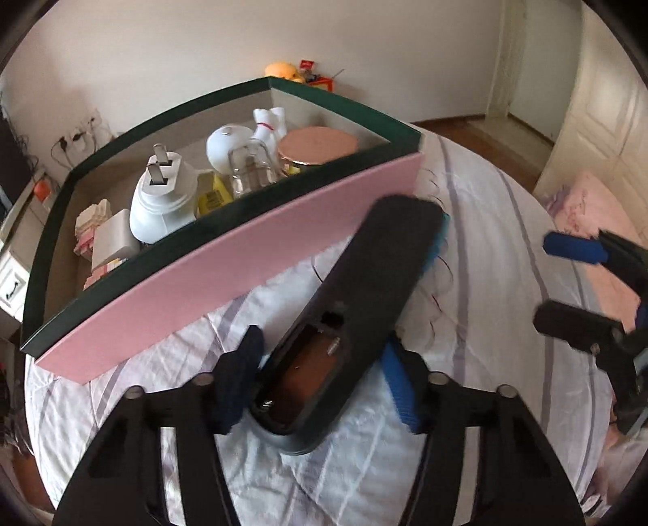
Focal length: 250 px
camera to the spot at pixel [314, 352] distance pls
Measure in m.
Looks like 0.096 meters.
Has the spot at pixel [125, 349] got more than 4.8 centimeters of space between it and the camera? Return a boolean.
True
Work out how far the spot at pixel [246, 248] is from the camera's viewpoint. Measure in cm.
11.2 centimeters or so.
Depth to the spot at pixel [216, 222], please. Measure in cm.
Its depth is about 9.5 centimeters.
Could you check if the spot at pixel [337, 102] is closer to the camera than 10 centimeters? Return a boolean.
False
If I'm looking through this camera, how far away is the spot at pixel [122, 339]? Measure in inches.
Approximately 3.9 inches.
